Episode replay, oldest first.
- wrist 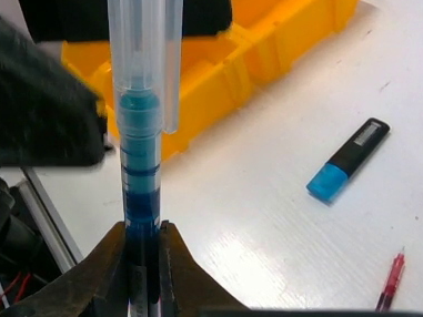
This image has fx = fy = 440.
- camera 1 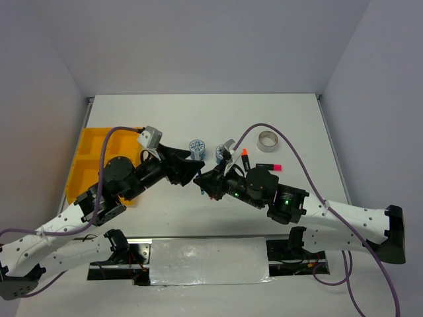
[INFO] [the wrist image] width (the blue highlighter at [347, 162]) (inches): 1.1
